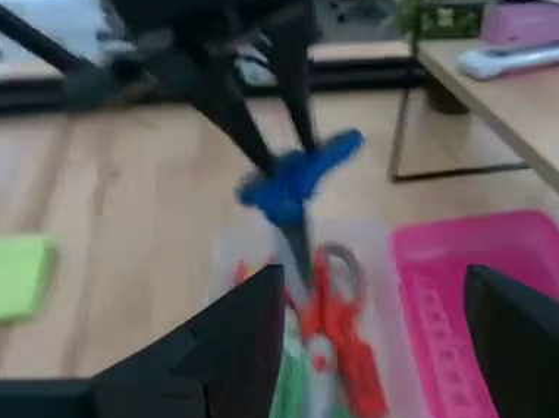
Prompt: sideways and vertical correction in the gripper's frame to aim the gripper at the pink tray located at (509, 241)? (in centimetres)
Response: 14.4cm right, then 11.9cm down

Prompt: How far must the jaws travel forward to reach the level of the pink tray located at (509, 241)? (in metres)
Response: 0.268m

